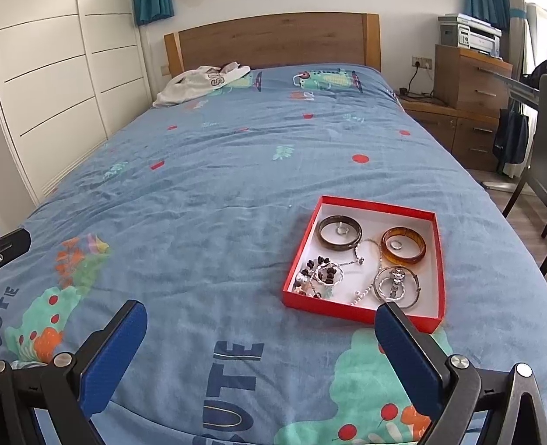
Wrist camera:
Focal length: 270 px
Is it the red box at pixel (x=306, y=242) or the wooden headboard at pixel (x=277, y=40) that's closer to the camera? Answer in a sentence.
The red box is closest.
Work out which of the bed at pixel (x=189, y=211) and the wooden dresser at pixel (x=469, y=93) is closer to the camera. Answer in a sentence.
The nearer one is the bed.
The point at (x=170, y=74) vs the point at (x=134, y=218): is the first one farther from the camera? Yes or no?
yes
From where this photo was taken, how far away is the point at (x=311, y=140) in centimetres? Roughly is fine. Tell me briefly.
Roughly 75 cm.
